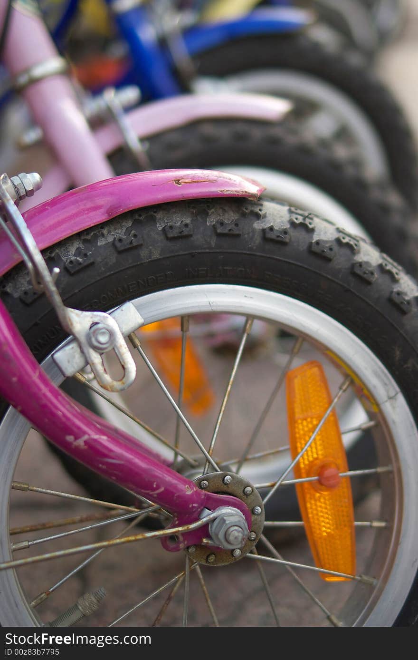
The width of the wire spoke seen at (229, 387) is 0.002 meters.
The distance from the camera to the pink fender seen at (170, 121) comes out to 0.612 meters.
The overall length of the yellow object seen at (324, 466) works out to 0.103 meters.
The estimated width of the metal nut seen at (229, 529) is 0.017 meters.
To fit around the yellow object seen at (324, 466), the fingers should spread 0.025 meters.
